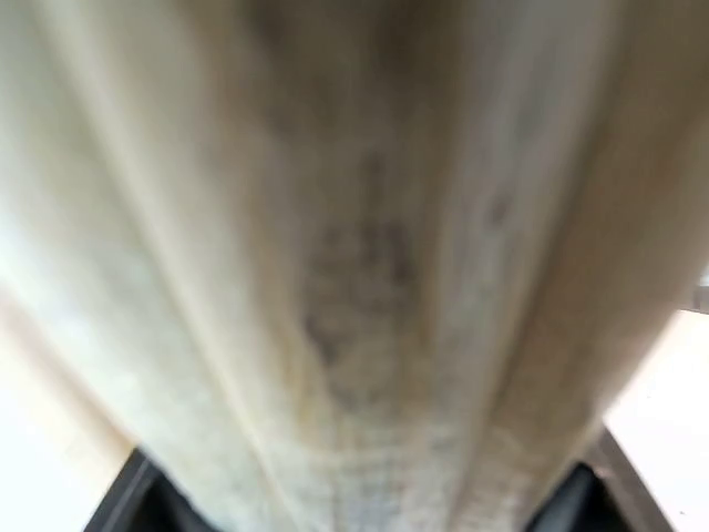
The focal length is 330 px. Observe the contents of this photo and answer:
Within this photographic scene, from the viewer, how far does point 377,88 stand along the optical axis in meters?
0.04

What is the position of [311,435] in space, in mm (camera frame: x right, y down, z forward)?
(-8, 23, 53)

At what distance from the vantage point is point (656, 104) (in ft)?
0.14

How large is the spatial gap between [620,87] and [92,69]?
74 millimetres

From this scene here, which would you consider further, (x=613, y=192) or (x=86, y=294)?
(x=86, y=294)

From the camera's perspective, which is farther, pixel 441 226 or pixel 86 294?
pixel 86 294

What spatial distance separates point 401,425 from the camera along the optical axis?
51mm

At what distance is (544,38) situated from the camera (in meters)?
0.04

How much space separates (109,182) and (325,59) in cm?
4.0

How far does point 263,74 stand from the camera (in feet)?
0.15

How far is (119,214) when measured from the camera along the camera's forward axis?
0.06m

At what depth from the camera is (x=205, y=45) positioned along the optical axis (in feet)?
0.15

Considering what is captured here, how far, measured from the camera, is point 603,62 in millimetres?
40

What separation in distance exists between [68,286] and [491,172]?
0.275ft

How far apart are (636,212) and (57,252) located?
0.329 ft

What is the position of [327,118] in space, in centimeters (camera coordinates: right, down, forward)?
(-0.5, -2.2, 4.4)

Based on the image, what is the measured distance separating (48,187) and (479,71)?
0.248ft

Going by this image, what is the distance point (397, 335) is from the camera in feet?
0.16

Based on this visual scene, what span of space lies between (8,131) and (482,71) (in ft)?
0.27

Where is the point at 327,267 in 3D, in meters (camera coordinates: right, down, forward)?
(-0.005, -0.003, 0.048)

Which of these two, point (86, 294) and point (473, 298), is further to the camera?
point (86, 294)
